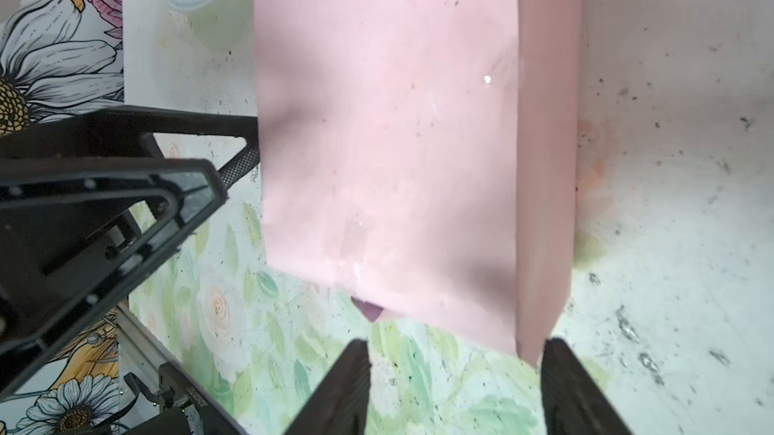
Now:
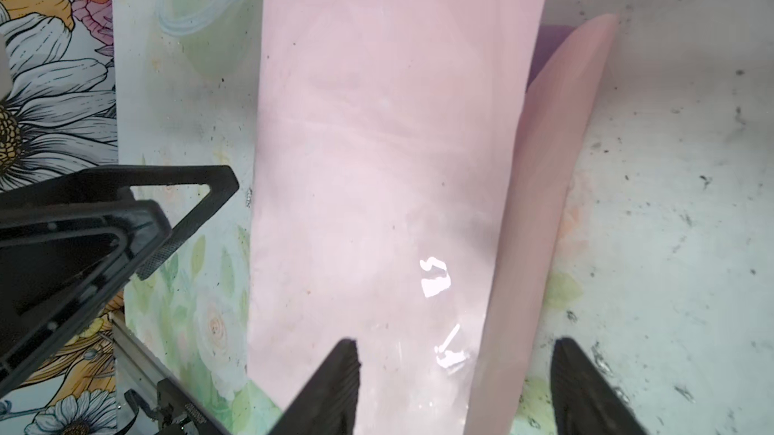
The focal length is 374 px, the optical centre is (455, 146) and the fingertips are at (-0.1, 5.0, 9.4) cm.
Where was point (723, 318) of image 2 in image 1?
[766, 273]
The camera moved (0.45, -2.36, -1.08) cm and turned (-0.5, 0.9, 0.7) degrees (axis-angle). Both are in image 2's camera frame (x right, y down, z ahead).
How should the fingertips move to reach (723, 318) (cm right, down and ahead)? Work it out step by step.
In image 1: (766, 273)
Lens distortion: small
With the camera's turn undone = (766, 273) rotated by (0.5, -0.9, -0.7) degrees = (757, 264)
Parallax in y = 264 − 318 = -54 px
Pixels from centre = 264 − 146 = 118 px
Depth = (focal length × move down − pixels from centre × move ahead) ÷ parallax = (374 × (-2.36) − 118 × (-1.08)) ÷ (-54) = (-882.64 − (-127.44)) ÷ (-54) = -755.2 ÷ (-54) = 14.0 cm
Right of the camera ≈ 10.1 cm
Down from the camera ≈ 6.0 cm
Offset = (right, down, depth) − fingertips = (10.1, 6.0, 14.0) − (-0.1, 5.0, 9.4) = (10.2, 1.0, 4.6) cm
Would the fingertips close on that exact spot? no
